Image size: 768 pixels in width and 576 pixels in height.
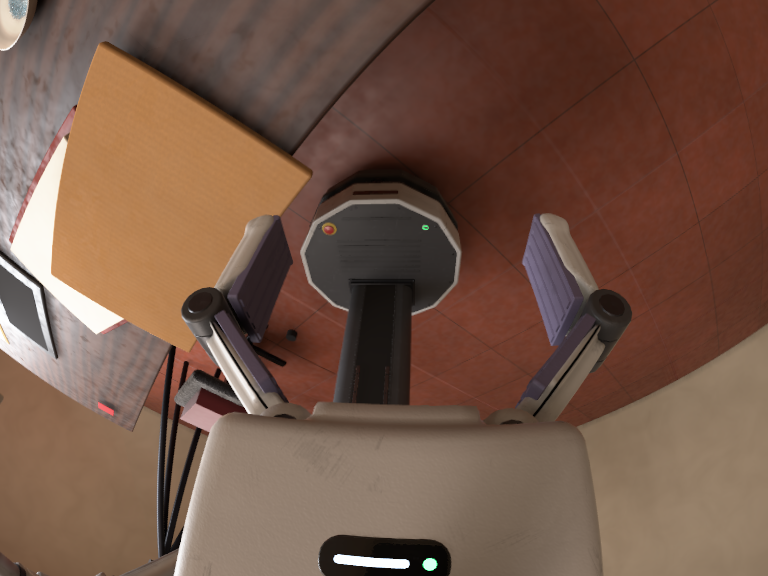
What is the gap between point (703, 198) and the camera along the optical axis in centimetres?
109.6

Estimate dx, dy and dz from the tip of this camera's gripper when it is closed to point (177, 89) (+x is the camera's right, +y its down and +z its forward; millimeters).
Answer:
(-246, -208, 175)

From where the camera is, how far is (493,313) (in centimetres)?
172.7

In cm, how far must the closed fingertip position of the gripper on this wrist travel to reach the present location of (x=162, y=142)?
38.9

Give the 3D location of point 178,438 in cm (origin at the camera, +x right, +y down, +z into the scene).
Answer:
(-246.2, 180.3, 343.8)

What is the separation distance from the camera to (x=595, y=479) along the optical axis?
2.386 m

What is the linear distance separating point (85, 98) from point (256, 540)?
0.517 m

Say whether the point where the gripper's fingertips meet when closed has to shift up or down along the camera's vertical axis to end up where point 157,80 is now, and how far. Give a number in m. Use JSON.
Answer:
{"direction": "up", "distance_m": 0.219}

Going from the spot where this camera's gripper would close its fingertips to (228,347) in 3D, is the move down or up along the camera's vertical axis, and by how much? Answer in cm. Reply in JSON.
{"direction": "down", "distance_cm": 3.6}

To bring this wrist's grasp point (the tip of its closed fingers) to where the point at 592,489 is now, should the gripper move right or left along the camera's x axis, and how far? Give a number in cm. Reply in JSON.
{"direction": "right", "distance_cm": 2.6}

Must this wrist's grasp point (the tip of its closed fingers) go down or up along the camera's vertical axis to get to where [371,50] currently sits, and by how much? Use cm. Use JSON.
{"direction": "up", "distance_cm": 22.7}

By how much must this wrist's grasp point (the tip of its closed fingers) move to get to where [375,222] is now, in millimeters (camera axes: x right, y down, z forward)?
(-35, -183, 942)

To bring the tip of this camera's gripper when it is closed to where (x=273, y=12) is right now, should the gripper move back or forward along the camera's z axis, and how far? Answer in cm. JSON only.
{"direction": "forward", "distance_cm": 14.0}

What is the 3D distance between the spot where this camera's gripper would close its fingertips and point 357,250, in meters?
1.037

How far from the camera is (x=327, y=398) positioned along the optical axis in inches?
99.65

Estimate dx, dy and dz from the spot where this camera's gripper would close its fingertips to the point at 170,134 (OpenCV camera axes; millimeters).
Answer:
(-269, -166, 209)

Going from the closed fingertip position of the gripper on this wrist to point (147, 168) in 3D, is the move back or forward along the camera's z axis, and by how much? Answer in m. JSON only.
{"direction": "forward", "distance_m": 0.233}

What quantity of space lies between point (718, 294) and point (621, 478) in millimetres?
1735

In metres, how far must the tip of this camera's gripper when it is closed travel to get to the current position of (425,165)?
1.141

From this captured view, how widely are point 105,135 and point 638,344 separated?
262.6 centimetres
